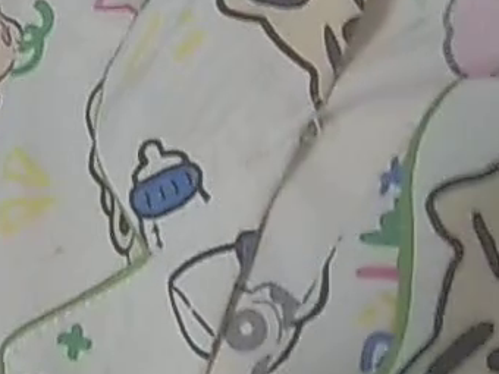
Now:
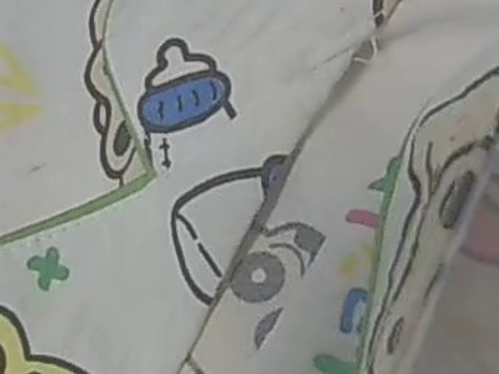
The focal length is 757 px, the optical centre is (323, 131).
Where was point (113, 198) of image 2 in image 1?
[121, 276]
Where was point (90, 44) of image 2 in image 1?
[89, 138]
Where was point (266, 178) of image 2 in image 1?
[239, 250]
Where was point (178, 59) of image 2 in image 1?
[156, 155]
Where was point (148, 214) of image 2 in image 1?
[150, 288]
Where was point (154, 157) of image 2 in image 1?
[149, 240]
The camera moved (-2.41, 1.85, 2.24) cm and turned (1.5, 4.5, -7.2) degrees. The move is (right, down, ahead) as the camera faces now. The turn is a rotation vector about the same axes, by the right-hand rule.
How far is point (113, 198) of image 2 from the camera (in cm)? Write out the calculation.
Same point in image 1: (121, 276)
Lens distortion: too large to triangulate
Depth ~ 14.9 cm
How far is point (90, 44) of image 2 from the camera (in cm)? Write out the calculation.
Same point in image 1: (89, 138)
Lens distortion: too large to triangulate
Depth ~ 16.9 cm
